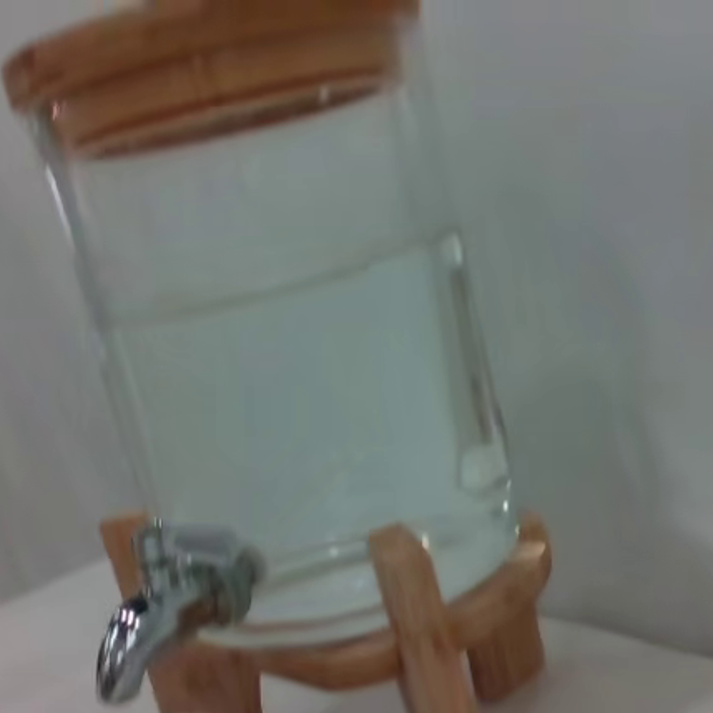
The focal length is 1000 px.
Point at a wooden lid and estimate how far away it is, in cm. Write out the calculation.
Pixel: (163, 73)
Endpoints: (14, 106), (391, 24)
Apparent size = sqrt((391 - 14)**2 + (106 - 24)**2) = 386 px
Real size ~ 13.0 cm
Depth = focal length * real size / apparent size = 1000 * 13.0 / 386 = 33.7 cm
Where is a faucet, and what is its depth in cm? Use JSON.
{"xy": [200, 574], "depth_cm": 36.1}
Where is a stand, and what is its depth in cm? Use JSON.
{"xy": [200, 680], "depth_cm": 46.1}
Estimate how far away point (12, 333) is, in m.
1.026
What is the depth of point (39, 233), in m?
0.907
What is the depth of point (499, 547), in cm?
39.2
